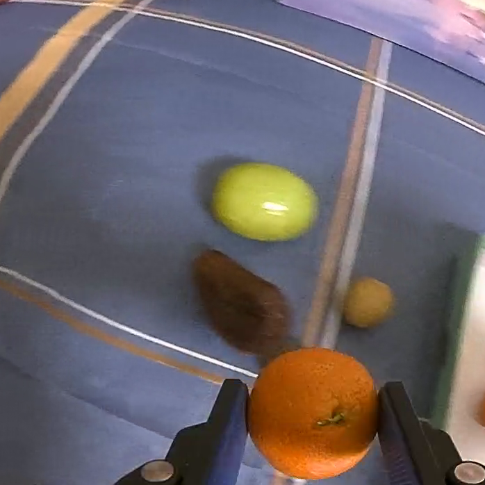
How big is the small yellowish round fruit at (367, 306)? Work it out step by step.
Real size ≈ 2.6 cm
Endpoints: (360, 329), (376, 279)
Size in pixels = √((376 − 360)² + (329 − 279)²) = 52 px
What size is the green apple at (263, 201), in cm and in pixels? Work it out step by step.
Real size ≈ 5.4 cm
Endpoints: (212, 192), (318, 212)
Size in pixels = √((318 − 212)² + (212 − 192)²) = 108 px
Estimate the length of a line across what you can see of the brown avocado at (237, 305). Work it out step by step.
Real size ≈ 3.2 cm
Endpoints: (219, 335), (256, 275)
Size in pixels = √((256 − 219)² + (335 − 275)²) = 70 px
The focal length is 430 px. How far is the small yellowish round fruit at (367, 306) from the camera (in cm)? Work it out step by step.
Depth = focal length × real size / size in pixels = 430 × 2.6 / 52 = 21.5 cm
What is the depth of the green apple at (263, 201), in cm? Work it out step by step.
Depth = focal length × real size / size in pixels = 430 × 5.4 / 108 = 21.5 cm
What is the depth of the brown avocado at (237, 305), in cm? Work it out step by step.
Depth = focal length × real size / size in pixels = 430 × 3.2 / 70 = 19.7 cm
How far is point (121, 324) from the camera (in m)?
0.188
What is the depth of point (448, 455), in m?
0.080
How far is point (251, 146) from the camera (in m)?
0.241
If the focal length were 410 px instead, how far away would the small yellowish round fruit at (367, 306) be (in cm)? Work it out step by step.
Depth = focal length × real size / size in pixels = 410 × 2.6 / 52 = 20.5 cm
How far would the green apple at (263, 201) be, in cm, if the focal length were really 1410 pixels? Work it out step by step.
Depth = focal length × real size / size in pixels = 1410 × 5.4 / 108 = 70.5 cm
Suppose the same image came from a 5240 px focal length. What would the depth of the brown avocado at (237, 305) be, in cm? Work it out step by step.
Depth = focal length × real size / size in pixels = 5240 × 3.2 / 70 = 239.5 cm
